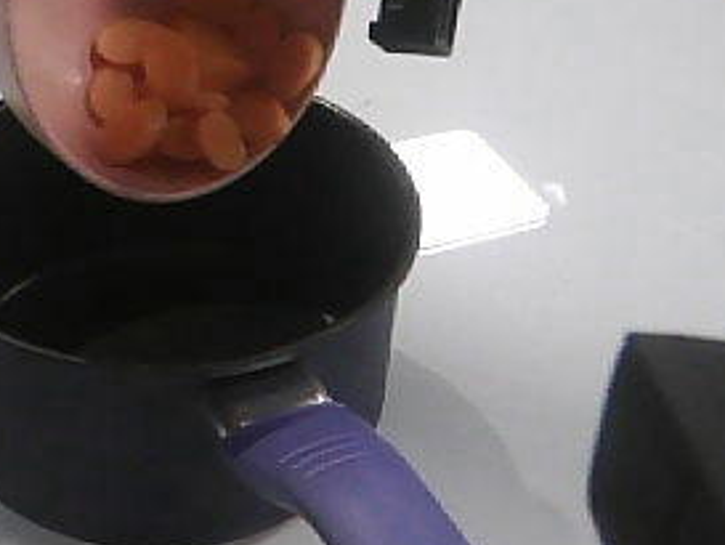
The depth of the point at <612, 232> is 57.5 centimeters.
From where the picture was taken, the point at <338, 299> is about 48.7 centimeters away.
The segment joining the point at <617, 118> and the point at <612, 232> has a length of 9.9 centimeters.
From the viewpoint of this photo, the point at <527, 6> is 74.5 centimeters away.
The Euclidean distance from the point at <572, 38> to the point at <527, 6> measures 4.2 centimeters.
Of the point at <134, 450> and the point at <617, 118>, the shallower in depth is the point at <134, 450>.
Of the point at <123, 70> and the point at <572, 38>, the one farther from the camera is the point at <572, 38>.
